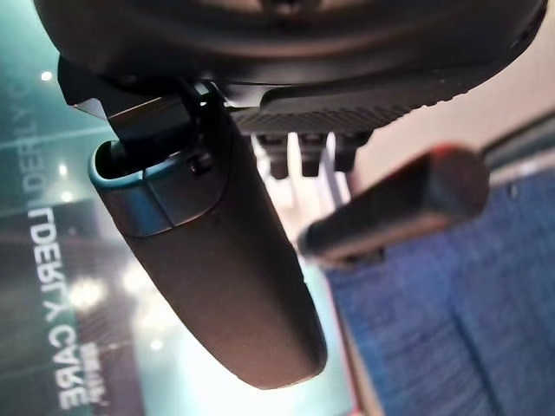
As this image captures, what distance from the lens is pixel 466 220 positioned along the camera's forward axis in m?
0.099

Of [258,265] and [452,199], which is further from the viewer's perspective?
[452,199]

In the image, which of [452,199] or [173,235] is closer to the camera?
[173,235]

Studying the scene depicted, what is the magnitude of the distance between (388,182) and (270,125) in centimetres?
6.4

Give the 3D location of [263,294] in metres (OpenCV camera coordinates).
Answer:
(-0.004, 0.021, 0.071)

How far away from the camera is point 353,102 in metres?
0.063

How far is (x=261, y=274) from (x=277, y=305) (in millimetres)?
12

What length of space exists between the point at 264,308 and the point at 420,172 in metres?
0.078

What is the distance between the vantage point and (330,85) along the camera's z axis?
5.7cm

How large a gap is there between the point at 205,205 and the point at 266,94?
30 mm

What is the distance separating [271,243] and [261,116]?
0.119ft

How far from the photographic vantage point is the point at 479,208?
0.098 m

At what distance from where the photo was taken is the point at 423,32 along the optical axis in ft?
0.150

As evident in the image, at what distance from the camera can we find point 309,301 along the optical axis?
0.272 feet

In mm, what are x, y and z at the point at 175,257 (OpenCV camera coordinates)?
(-24, 10, 64)

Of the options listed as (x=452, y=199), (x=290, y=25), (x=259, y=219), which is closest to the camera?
(x=290, y=25)

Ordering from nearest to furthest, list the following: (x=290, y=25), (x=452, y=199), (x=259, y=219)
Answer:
(x=290, y=25) < (x=259, y=219) < (x=452, y=199)

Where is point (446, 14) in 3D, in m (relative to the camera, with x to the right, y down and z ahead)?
(0.028, -0.033, 0.043)

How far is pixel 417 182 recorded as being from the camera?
0.332 feet

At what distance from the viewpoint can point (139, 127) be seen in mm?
55

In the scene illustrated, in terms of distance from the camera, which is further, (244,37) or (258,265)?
(258,265)

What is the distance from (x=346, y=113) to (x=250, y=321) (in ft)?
0.206

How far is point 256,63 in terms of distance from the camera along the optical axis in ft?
0.165
